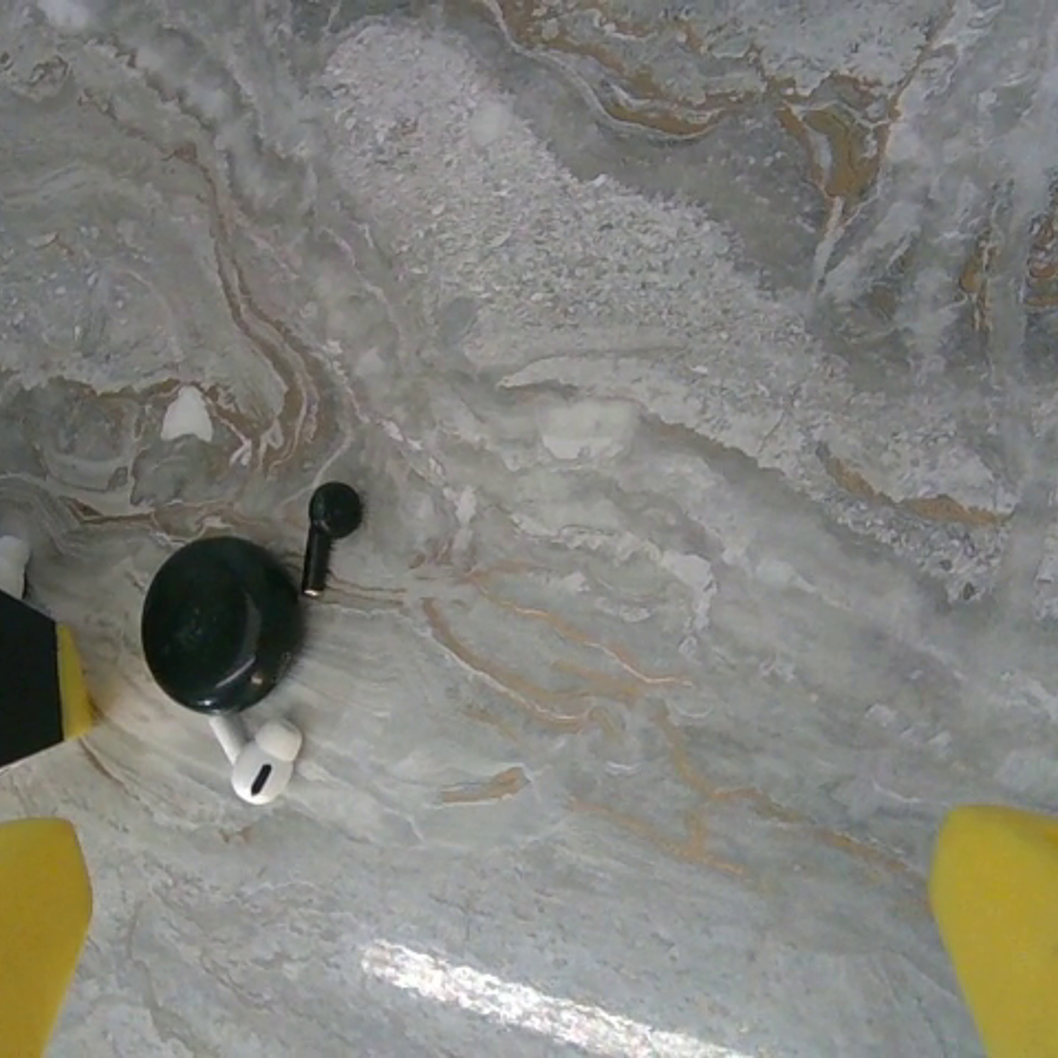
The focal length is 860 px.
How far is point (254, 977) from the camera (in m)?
0.237
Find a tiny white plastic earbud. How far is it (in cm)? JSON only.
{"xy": [261, 759], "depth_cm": 23.0}
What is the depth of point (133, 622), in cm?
27.0
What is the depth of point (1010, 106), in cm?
18.1
